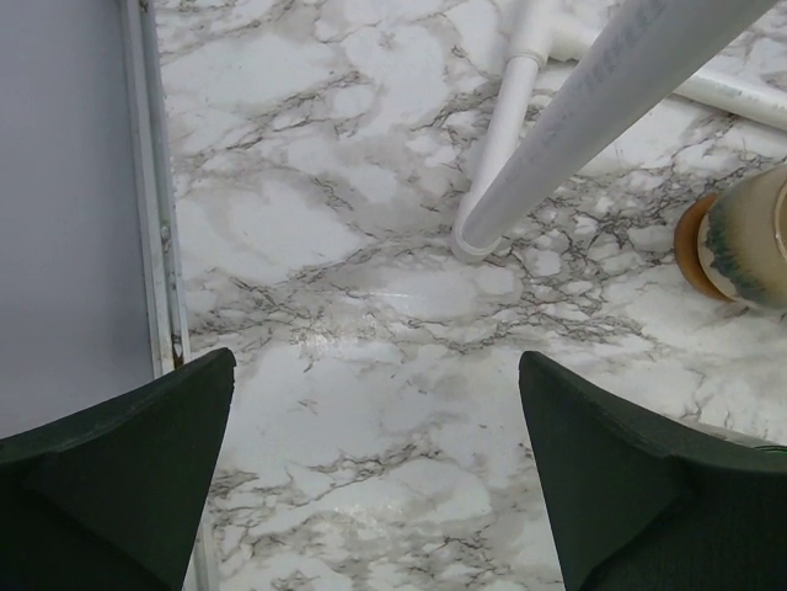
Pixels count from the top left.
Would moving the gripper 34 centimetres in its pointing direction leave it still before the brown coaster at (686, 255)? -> no
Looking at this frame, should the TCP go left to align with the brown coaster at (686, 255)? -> no
